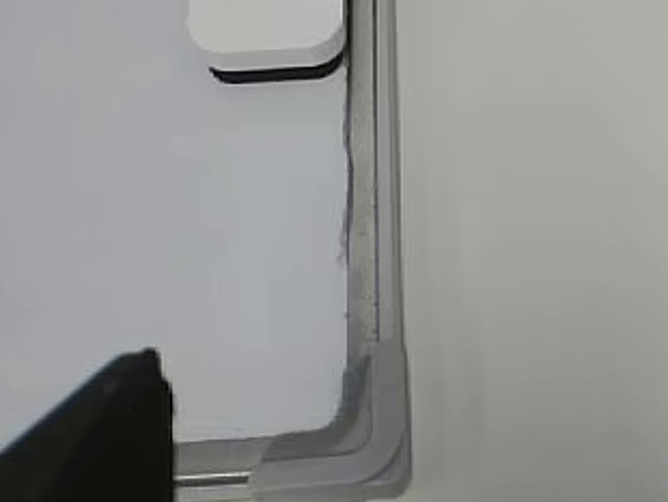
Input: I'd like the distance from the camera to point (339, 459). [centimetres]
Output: Maybe 33.0 centimetres.
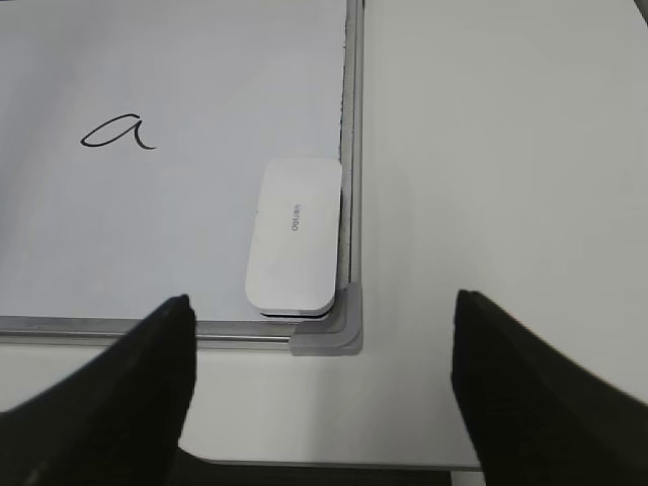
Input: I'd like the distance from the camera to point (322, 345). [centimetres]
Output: Maybe 32.5 centimetres.
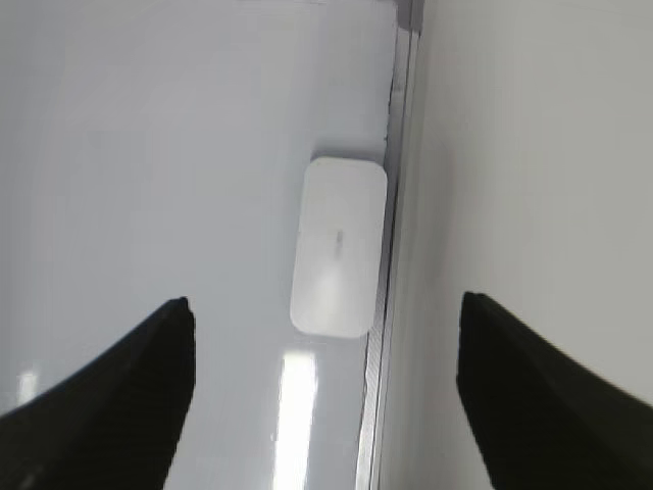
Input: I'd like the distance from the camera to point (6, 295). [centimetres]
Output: Maybe 39.3 centimetres.
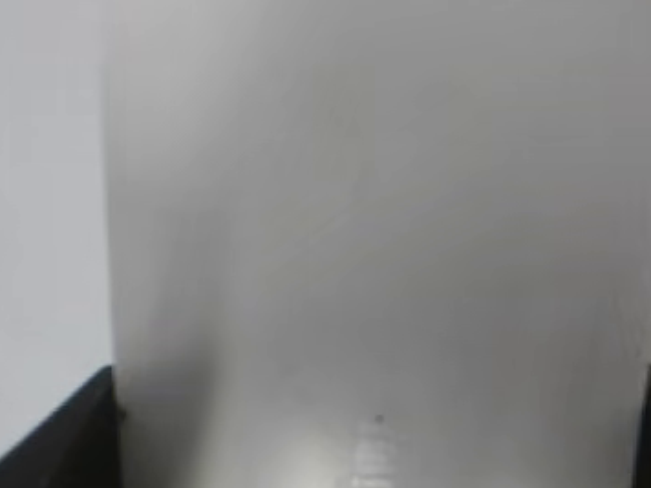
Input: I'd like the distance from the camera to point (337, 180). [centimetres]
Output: Maybe 10.3 centimetres.
